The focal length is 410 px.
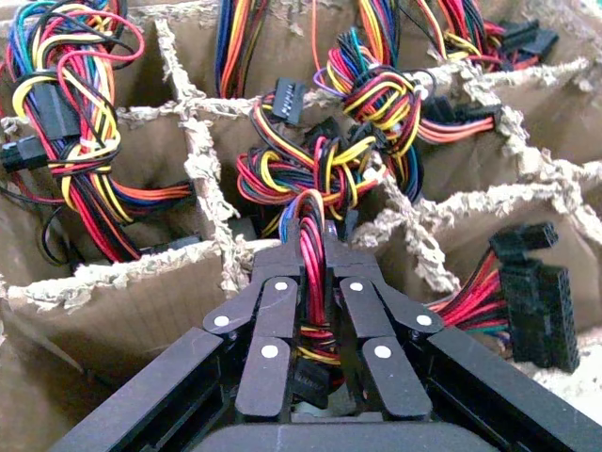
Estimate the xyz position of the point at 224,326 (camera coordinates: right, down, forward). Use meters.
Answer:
(-0.019, 0.024, 0.099)

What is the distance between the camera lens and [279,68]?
0.944ft

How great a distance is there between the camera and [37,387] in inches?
6.64

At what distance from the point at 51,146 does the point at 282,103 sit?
113mm

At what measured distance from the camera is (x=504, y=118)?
23.9 cm

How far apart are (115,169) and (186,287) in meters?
0.089

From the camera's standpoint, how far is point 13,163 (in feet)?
0.588

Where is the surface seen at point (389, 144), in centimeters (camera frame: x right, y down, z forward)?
(5.0, -4.6, 23.6)

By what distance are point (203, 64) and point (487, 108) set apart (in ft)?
0.589

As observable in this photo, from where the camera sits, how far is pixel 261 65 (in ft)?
0.919

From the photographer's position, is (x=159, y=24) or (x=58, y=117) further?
(x=159, y=24)

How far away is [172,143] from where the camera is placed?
22.2 cm

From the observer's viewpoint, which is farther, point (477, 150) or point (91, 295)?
point (477, 150)

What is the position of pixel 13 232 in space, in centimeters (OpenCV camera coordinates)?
(-14.1, 0.3, 19.4)

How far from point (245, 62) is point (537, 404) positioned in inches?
9.66

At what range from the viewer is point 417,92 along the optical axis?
0.224m

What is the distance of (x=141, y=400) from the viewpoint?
76mm

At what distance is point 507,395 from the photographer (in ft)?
0.257

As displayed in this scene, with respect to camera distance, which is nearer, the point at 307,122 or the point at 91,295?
the point at 91,295

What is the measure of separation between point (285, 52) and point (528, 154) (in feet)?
0.544

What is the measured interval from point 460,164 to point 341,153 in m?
0.123
